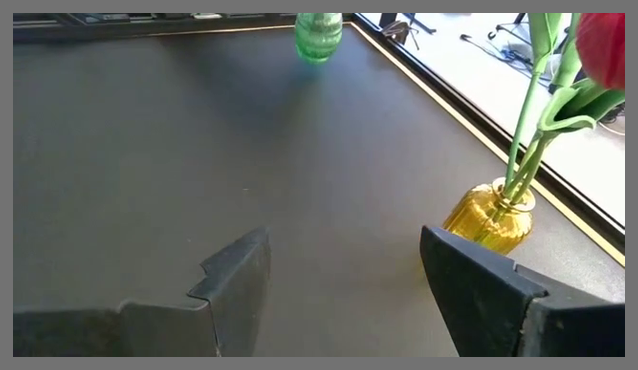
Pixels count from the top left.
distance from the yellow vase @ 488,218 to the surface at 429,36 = 3.264 m
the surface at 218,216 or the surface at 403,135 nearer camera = the surface at 218,216
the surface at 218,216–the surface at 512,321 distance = 0.288 m
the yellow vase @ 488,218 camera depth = 0.263 m
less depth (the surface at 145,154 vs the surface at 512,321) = the surface at 512,321
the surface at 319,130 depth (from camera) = 0.424 m
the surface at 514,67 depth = 2.846 m
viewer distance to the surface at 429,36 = 3.029 m
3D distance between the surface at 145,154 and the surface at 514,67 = 3.338 m
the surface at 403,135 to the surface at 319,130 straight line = 0.122 m
